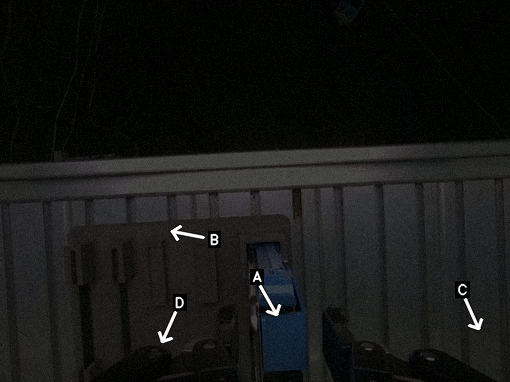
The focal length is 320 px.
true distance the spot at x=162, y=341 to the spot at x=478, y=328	30.6 cm
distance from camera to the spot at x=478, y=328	30.5 cm
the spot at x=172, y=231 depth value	29.1 cm
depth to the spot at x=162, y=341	29.2 cm
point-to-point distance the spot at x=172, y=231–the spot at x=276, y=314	17.2 cm
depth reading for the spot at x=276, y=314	14.3 cm
